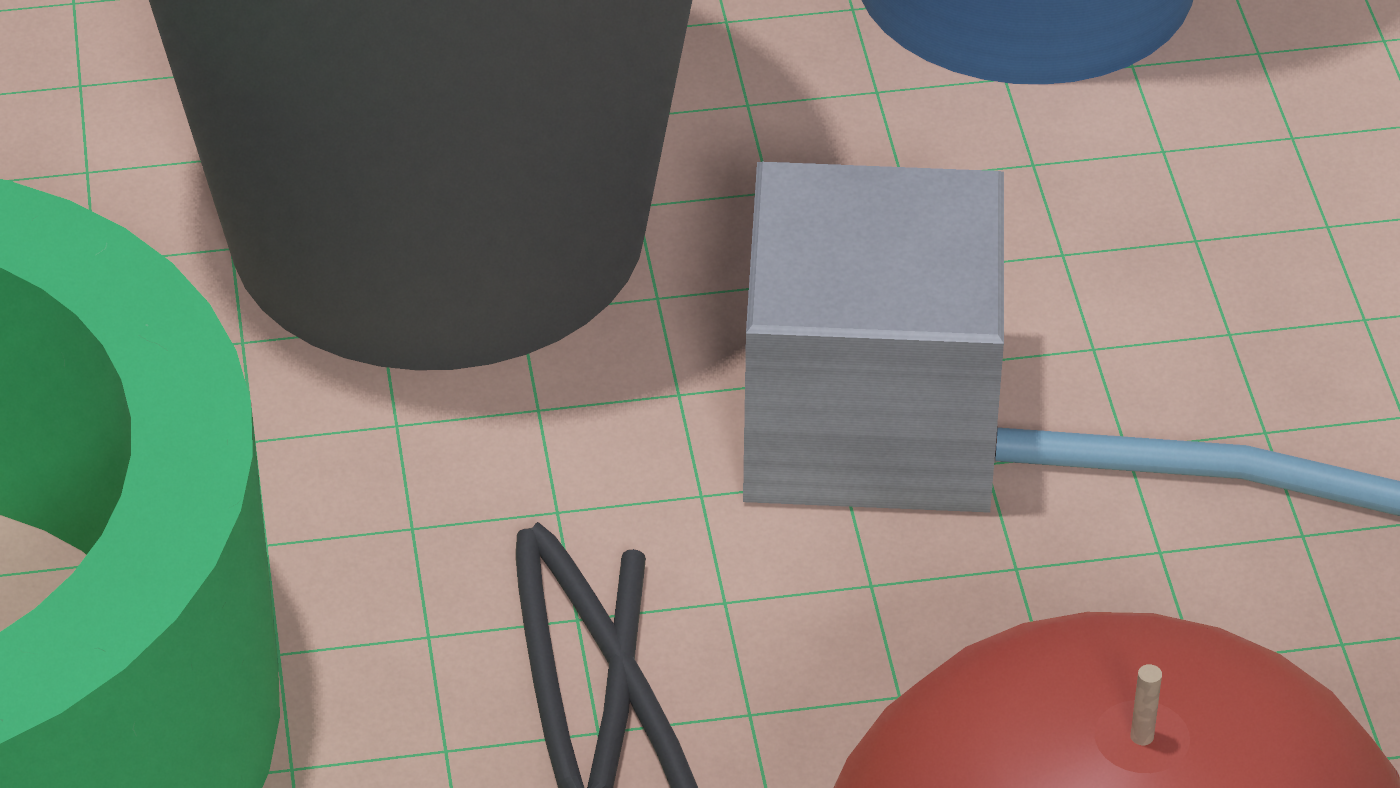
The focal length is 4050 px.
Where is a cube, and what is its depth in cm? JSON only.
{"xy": [874, 336], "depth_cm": 52.2}
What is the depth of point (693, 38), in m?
0.615
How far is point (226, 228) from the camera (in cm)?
56.5
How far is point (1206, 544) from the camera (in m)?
0.541
